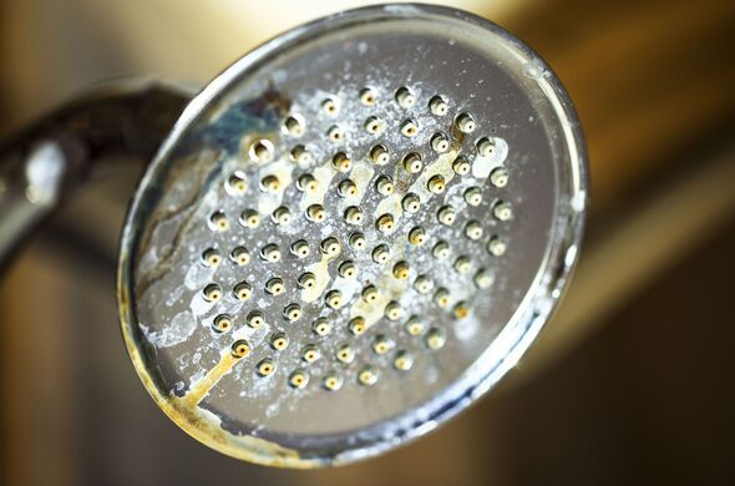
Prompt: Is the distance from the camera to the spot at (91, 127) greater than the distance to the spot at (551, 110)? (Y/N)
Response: Y

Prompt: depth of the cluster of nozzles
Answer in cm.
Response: 24.8

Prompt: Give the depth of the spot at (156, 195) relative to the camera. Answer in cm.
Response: 22.5

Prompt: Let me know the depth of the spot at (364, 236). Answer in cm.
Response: 24.9

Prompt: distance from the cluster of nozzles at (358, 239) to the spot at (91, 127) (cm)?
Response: 7.1

